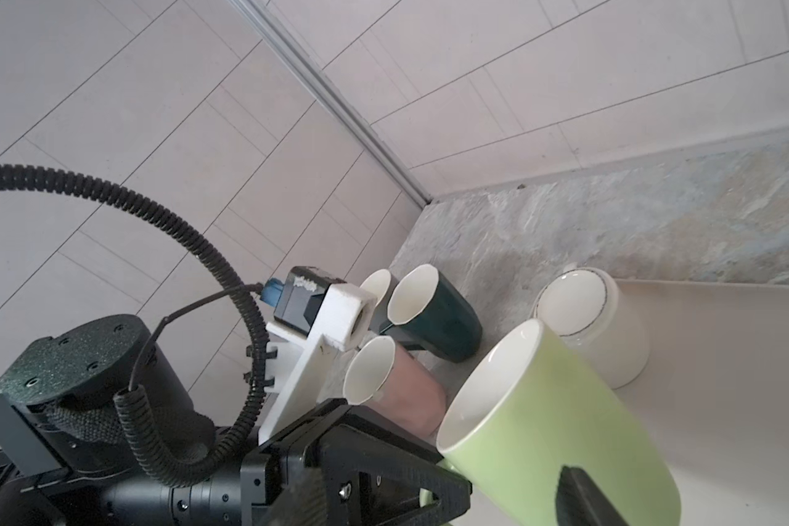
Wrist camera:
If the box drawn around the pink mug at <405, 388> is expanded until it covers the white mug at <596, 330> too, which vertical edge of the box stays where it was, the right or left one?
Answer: left
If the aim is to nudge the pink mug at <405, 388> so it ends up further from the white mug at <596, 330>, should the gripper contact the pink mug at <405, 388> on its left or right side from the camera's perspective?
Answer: right
